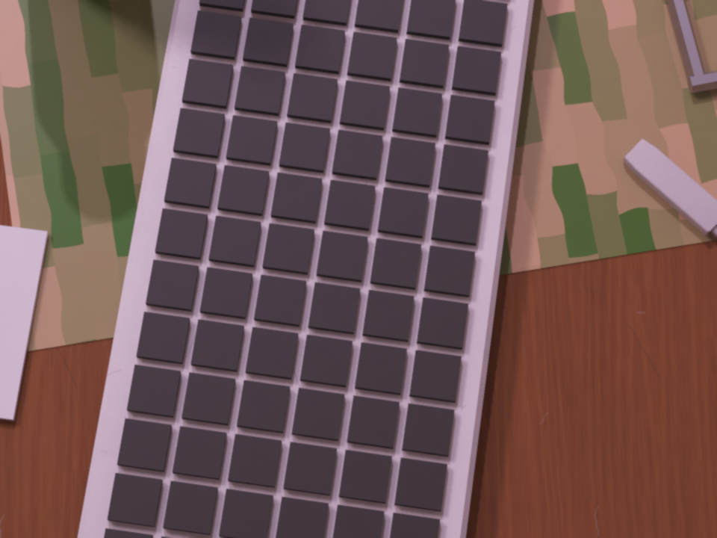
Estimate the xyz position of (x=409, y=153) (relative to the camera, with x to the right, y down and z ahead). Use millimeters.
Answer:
(18, -41, 700)

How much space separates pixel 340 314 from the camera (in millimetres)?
683

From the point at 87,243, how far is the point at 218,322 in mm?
61

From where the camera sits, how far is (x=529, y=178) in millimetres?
716

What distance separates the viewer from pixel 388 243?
0.691m

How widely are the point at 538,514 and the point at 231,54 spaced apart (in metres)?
0.197

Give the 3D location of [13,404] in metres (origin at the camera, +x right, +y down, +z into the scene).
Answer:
(-0.121, 0.047, 0.688)

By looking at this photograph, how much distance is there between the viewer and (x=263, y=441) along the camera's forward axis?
0.670m

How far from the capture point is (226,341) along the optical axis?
68.0 cm

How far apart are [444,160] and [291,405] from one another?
0.103 metres

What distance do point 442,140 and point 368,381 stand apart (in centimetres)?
9.3

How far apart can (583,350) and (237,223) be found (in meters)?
0.131

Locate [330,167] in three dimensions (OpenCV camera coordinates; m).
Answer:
(-0.010, -0.036, 0.701)

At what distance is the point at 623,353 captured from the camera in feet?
2.292

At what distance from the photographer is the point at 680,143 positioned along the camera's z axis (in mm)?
720

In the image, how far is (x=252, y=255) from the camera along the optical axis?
689mm

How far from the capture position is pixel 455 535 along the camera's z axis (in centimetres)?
66.5

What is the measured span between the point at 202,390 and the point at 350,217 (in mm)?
80
